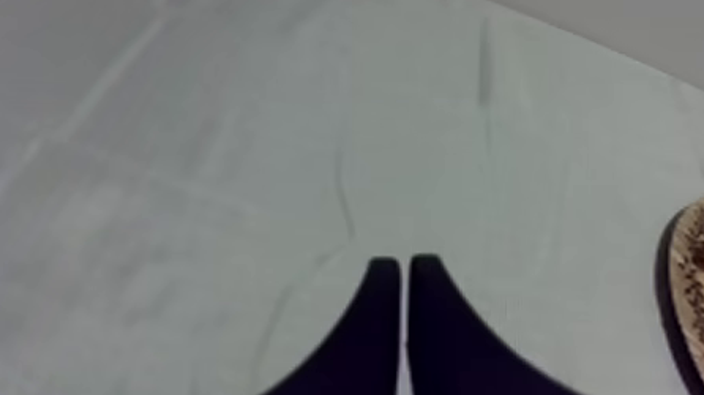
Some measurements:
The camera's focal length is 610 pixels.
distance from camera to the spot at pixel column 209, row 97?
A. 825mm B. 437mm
B.

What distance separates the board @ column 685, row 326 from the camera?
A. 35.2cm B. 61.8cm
A.

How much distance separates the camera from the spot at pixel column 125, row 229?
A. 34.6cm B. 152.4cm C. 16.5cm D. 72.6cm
A.

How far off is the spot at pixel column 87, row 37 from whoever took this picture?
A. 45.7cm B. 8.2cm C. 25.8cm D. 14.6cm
A.

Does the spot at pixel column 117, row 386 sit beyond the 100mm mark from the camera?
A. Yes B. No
A.

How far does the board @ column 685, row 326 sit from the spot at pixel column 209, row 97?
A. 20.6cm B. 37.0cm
B.

